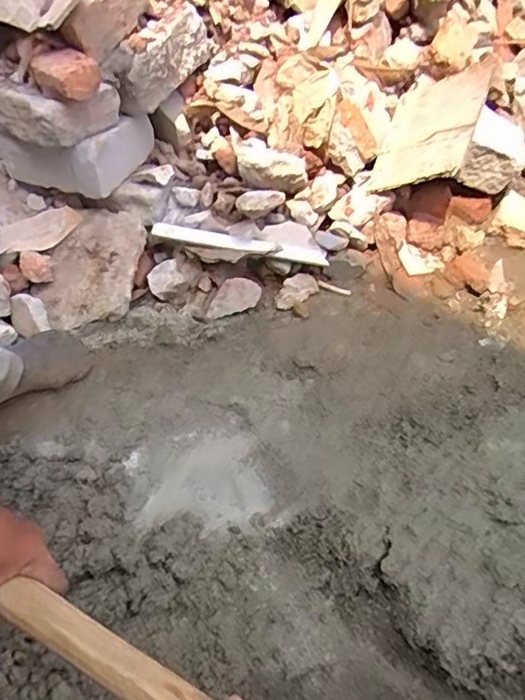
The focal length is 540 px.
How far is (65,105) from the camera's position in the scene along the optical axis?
0.828 metres

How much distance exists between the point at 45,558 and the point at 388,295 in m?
0.798

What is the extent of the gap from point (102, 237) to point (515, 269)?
0.851 meters

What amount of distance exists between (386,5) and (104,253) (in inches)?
29.49

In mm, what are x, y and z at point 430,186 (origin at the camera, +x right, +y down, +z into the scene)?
(341, -334, 1094)

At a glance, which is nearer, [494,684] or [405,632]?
[494,684]

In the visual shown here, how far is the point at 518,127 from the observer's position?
1083 millimetres

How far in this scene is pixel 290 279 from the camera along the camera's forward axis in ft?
3.339

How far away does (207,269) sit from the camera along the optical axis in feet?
3.285

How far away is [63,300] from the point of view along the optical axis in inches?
37.91

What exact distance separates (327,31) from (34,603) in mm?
1084

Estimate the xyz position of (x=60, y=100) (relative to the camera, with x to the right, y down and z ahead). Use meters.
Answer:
(-0.307, -0.380, 0.820)

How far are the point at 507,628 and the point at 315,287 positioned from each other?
0.637 meters

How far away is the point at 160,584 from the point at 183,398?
1.027 ft

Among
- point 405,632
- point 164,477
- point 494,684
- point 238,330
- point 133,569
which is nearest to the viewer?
point 494,684

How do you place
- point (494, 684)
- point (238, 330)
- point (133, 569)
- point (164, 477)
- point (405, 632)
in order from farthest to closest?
point (238, 330), point (164, 477), point (133, 569), point (405, 632), point (494, 684)

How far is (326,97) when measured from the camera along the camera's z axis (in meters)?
0.996

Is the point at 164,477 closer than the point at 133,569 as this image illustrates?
No

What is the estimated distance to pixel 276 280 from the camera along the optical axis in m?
1.027

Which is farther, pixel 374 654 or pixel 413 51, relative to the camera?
pixel 413 51

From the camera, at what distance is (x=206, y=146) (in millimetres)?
1023

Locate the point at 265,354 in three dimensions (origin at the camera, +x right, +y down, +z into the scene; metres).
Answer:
(0.006, 0.009, 0.985)

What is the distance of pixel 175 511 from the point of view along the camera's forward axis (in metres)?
0.872
